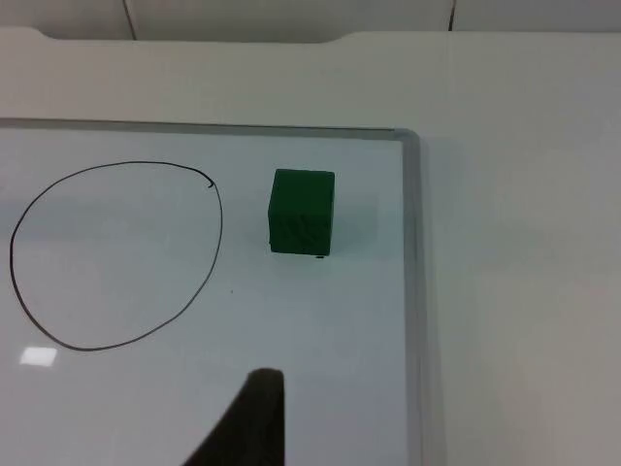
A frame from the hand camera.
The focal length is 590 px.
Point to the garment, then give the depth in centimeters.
I'd need a view that shows the garment, and this one doesn't.
Distance of pixel (361, 130) from the lens? Give it in centimeters. Reply in plain English.
Approximately 59.0 cm.
How far away does the green cube near (302, 211) sit from the point where this was shot? Give it in centimeters. Reply in plain English.
Around 45.1 cm.
How much distance lies between pixel (22, 295) and pixel (395, 262), point to point? Give it in centimeters. Reply in plain English.
Approximately 29.6 cm.
